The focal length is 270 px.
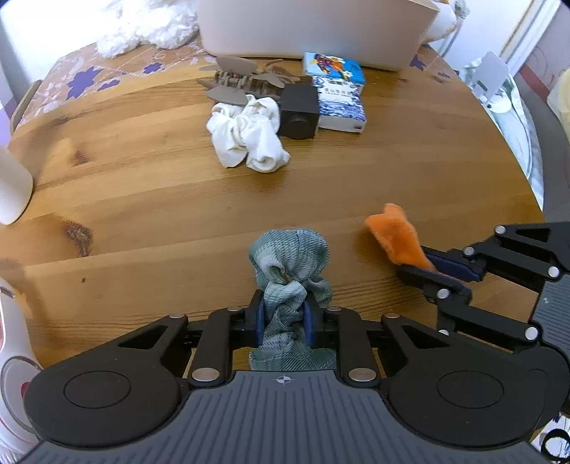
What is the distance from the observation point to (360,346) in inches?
2.92

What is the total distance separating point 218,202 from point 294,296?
11.2 cm

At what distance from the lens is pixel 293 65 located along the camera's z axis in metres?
0.280

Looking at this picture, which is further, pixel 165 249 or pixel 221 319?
pixel 165 249

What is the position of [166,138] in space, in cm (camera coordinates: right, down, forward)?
(-11.0, -9.1, 22.0)

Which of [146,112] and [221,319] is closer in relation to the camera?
[221,319]

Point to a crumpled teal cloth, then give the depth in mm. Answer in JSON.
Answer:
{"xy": [290, 260], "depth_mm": 129}

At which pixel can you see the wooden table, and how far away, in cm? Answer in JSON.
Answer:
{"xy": [142, 178], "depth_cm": 20.2}

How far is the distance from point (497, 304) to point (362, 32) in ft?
1.062

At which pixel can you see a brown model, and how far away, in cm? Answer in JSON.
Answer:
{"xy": [242, 83], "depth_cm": 21.3}

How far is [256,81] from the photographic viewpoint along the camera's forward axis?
21.7 cm

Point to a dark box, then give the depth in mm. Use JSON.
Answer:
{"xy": [299, 110], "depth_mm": 204}

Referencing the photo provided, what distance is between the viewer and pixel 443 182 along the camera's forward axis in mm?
244

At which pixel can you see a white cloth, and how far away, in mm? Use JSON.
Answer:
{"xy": [249, 131], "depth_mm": 189}

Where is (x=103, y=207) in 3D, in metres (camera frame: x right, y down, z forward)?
(-0.153, -0.024, 0.187)

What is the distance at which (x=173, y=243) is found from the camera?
18.6 centimetres

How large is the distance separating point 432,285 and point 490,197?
208mm

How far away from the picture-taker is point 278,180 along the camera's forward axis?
21.7cm

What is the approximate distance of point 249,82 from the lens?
21.7 centimetres

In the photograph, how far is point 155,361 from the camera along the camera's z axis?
6.3cm

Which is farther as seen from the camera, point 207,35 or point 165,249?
point 207,35

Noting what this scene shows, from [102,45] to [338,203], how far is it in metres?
0.400
